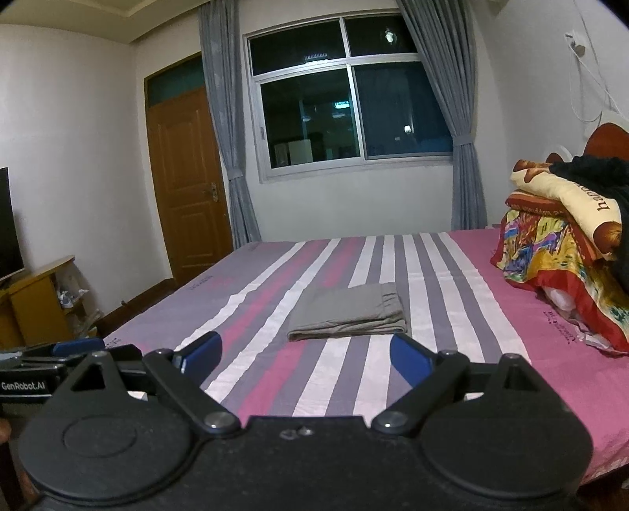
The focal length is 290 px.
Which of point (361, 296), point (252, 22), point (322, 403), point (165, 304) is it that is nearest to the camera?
point (322, 403)

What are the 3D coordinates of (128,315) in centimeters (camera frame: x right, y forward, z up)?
(-161.9, 223.5, -43.2)

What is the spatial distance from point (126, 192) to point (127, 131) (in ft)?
1.987

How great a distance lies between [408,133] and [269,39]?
1.438 meters

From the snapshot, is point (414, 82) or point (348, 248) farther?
point (414, 82)

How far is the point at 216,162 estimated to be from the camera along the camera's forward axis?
2.289 metres

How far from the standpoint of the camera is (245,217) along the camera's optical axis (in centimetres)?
227.6

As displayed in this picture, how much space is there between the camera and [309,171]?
222.1cm

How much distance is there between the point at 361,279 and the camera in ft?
3.249

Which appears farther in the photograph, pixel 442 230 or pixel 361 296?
pixel 442 230

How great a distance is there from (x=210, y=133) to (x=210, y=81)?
46.5cm

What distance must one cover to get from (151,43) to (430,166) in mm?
2922

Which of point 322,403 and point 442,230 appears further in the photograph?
point 442,230

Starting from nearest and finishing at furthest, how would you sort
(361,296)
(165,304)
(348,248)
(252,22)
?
(361,296) → (165,304) → (348,248) → (252,22)

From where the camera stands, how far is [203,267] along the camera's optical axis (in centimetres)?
264.9

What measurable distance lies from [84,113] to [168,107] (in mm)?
824

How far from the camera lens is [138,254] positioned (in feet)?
7.927

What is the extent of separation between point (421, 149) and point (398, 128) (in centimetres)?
24.4

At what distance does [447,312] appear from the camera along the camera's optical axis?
2.249 ft

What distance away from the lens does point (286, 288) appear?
1.003m

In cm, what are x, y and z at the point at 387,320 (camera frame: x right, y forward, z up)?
(19.1, 68.2, -12.8)

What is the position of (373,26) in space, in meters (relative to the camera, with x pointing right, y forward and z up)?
(0.530, 1.711, 1.961)

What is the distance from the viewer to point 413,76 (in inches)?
71.14
